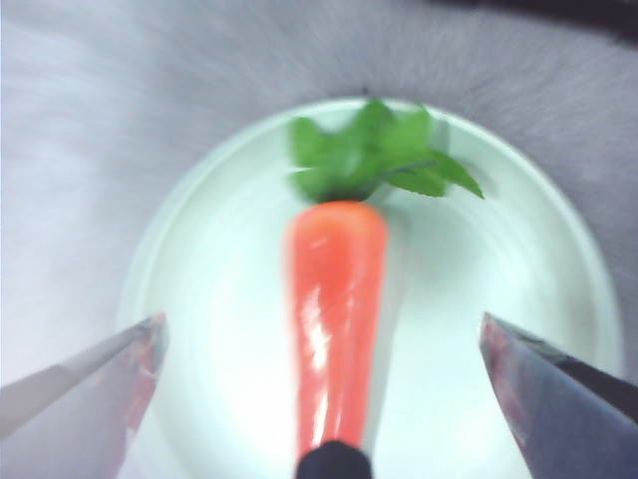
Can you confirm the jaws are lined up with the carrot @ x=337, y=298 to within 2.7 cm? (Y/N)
Y
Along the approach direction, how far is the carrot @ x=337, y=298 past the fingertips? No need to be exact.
4 cm
